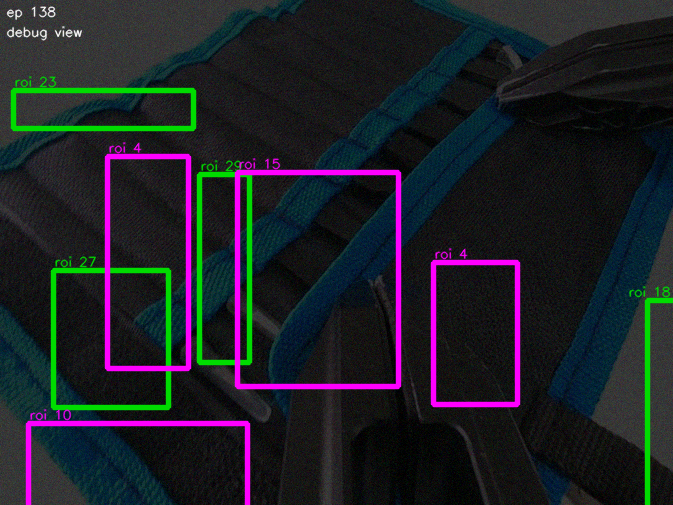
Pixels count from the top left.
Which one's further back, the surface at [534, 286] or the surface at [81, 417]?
the surface at [534, 286]
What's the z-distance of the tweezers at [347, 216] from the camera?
12.1 cm
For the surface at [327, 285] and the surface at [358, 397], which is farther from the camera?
the surface at [327, 285]
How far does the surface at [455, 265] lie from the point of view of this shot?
11.7 cm
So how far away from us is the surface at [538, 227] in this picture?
12.6 cm
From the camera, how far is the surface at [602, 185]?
13.6 cm
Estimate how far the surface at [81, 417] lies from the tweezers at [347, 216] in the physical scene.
8.2 cm
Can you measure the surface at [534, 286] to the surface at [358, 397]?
7.8 cm
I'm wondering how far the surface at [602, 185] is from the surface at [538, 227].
3.2 cm
